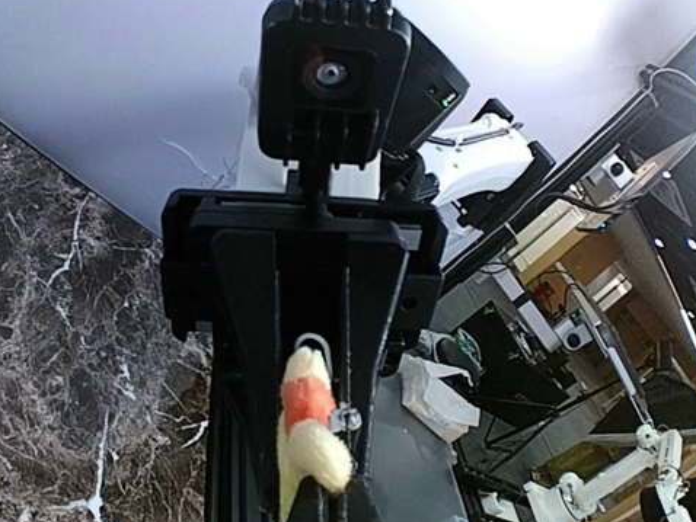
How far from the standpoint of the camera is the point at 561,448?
134.96 inches

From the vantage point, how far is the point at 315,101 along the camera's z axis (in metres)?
0.13

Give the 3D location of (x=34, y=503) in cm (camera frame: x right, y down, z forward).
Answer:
(-23.9, 19.4, 30.3)

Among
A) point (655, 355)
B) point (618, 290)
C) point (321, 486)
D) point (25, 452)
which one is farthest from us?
point (618, 290)

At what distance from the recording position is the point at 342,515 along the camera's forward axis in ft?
0.26

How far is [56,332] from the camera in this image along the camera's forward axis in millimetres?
434

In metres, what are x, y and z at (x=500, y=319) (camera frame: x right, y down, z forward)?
(1.147, 0.443, 3.644)

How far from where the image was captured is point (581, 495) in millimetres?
977

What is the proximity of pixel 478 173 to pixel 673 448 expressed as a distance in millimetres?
901

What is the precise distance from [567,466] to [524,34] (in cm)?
338.8

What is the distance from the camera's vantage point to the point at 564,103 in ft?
2.39

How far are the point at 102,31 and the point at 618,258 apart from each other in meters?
5.27

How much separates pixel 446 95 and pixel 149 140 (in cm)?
55.0

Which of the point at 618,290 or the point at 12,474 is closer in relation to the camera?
the point at 12,474

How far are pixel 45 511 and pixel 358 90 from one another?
38.5 cm

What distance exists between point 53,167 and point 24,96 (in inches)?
4.94

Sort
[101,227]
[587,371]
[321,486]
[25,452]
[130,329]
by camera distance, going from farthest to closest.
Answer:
[587,371] > [101,227] > [130,329] > [25,452] > [321,486]

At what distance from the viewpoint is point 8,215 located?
1.529 ft

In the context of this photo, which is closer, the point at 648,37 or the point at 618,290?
the point at 648,37

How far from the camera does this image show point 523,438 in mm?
3183

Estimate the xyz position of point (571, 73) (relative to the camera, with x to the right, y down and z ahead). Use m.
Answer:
(0.358, -0.290, 0.699)

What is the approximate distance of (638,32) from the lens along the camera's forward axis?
672mm

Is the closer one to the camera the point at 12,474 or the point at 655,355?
the point at 12,474
